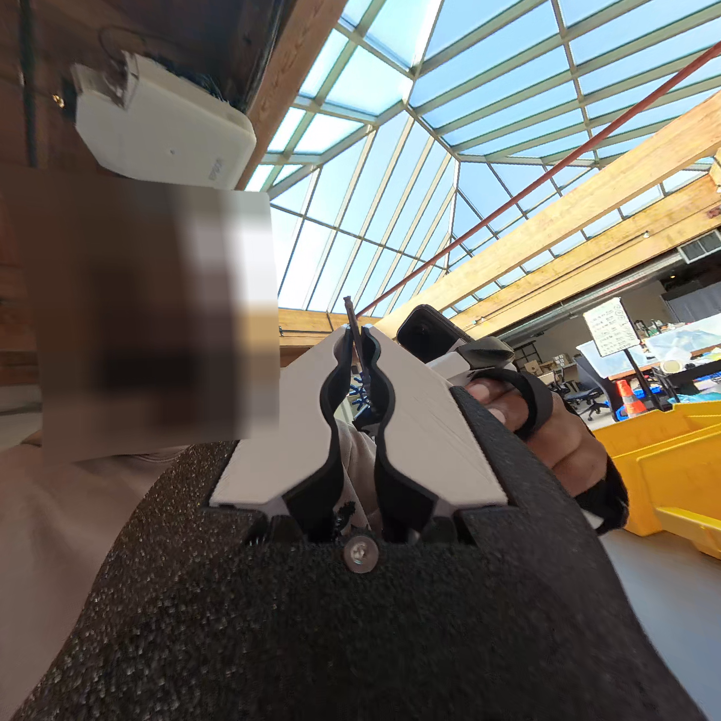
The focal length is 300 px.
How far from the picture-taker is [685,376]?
1925mm

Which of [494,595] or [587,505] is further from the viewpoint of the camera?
[587,505]

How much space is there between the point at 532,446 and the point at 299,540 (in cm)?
18.1

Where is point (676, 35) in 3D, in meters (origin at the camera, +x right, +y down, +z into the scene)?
(4.081, -4.198, 3.902)

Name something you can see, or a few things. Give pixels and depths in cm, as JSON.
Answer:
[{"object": "connector", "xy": [354, 323], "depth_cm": 13.9}]

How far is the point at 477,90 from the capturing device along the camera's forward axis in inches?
186.33

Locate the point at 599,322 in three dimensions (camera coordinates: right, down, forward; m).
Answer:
(1.576, -0.252, 1.998)

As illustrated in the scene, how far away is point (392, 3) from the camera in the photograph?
3.384 m

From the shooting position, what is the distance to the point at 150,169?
1.621 metres

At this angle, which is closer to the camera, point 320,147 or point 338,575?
point 338,575

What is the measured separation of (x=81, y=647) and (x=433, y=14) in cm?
569.2

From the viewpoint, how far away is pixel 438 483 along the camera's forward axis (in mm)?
68

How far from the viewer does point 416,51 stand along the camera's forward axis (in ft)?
13.248

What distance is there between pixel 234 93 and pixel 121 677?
2.505 m

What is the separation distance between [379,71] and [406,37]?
1.518 ft

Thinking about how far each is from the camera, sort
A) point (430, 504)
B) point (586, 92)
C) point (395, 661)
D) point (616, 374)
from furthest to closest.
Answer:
point (586, 92) > point (616, 374) > point (430, 504) > point (395, 661)

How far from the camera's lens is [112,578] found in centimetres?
5.2

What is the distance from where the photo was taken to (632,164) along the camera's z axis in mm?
4093
